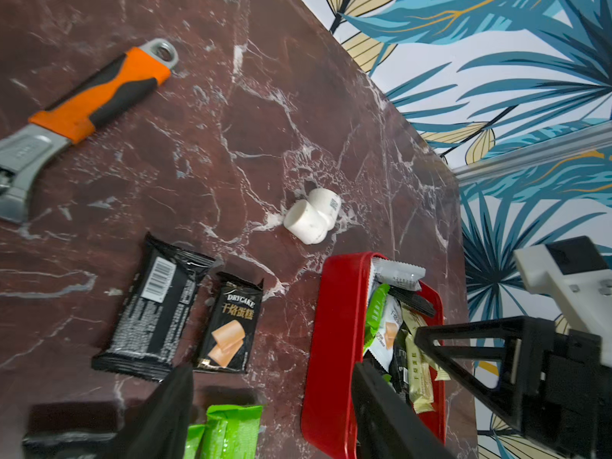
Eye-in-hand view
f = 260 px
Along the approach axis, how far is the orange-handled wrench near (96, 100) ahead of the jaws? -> 12.8 centimeters.
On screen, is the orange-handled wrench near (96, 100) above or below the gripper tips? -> Above.
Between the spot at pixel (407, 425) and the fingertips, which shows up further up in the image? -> The fingertips.
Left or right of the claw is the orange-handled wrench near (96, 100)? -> Left.
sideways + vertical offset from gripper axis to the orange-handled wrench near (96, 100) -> Left by 11.7 centimeters, then up by 8.2 centimeters.
